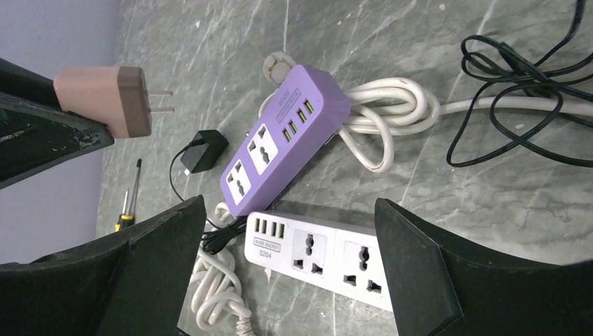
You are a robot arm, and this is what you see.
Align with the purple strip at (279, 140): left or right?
Left.

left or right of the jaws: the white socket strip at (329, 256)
Right.

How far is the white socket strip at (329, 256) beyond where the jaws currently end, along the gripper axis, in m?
0.018 m.

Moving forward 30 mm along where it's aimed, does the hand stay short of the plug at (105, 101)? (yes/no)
Yes.

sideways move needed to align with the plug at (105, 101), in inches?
Left: 4.4 in.

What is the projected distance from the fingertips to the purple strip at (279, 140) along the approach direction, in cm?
9.4 cm.

